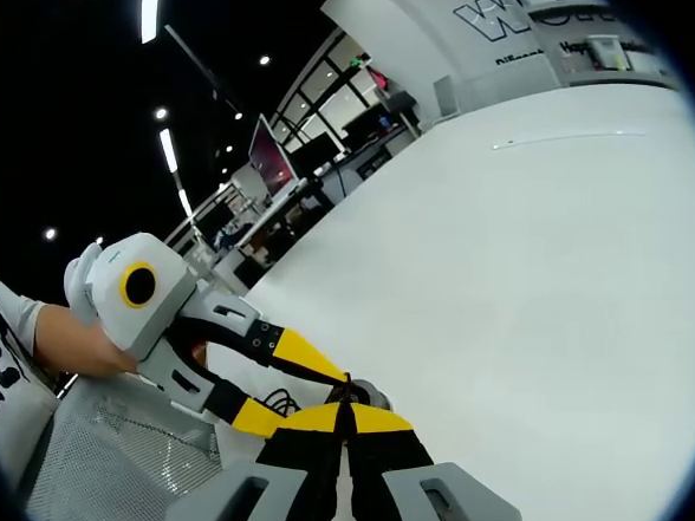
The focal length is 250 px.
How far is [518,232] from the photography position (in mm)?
176

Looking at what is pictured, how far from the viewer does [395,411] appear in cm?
12.5

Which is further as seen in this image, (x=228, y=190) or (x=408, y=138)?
(x=228, y=190)

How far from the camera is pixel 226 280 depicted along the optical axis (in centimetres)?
338.7

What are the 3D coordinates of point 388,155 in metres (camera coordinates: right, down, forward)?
(0.374, -0.975, 2.144)

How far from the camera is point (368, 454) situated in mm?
58

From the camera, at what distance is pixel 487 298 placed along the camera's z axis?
15.0cm

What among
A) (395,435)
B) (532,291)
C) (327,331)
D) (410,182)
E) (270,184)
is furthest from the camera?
(270,184)

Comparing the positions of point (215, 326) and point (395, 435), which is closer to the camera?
point (395, 435)

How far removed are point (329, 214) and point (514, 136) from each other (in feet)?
1.672

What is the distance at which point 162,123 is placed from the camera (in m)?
1.968

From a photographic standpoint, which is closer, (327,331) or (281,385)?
(281,385)

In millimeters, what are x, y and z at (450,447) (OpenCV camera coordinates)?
(51, 89, 88)

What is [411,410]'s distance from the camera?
0.393 feet

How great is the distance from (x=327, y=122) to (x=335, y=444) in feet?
14.666

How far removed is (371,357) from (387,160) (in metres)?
2.231

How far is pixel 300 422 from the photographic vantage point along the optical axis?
0.252 feet

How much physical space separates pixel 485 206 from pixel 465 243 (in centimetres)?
6.7

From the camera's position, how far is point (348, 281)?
0.295 meters

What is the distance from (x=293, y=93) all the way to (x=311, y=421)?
15.241ft

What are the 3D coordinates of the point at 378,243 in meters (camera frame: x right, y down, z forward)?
(0.041, -0.022, 0.328)

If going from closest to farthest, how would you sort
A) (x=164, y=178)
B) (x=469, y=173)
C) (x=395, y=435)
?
(x=395, y=435), (x=469, y=173), (x=164, y=178)

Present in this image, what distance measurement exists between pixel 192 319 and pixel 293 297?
225mm
